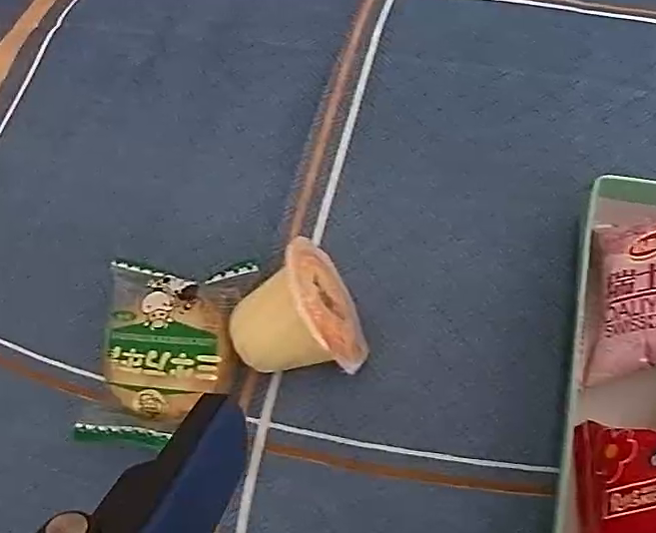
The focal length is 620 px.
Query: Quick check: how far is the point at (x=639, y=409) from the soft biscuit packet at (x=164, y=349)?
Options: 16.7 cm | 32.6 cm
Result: 16.7 cm
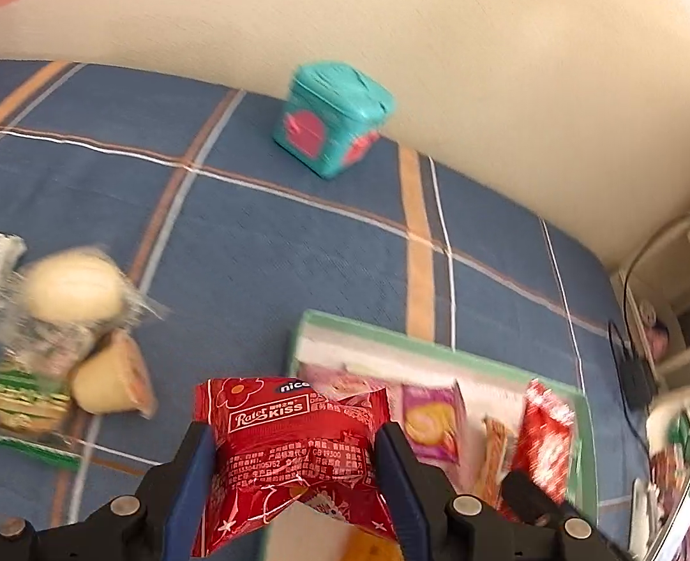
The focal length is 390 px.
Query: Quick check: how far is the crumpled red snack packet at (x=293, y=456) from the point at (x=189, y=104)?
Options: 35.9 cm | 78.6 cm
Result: 35.9 cm
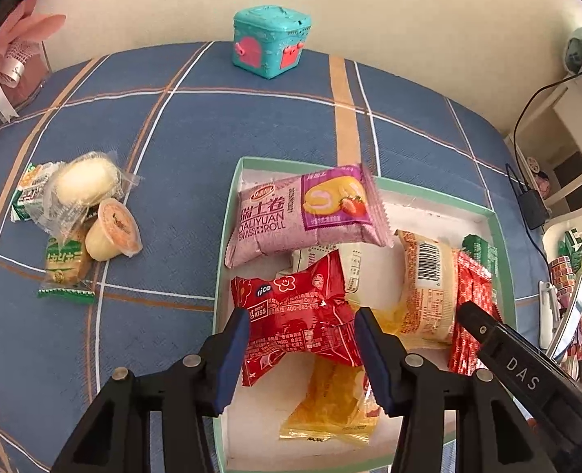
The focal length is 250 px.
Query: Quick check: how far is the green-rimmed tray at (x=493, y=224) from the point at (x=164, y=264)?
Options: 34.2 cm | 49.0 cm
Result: 34.2 cm
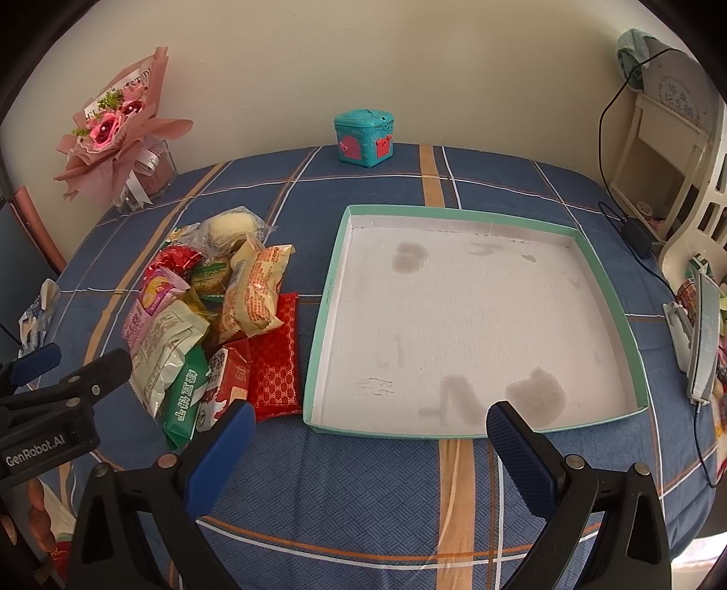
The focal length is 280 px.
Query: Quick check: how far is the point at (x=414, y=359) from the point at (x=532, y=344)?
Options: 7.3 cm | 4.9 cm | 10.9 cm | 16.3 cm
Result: 10.9 cm
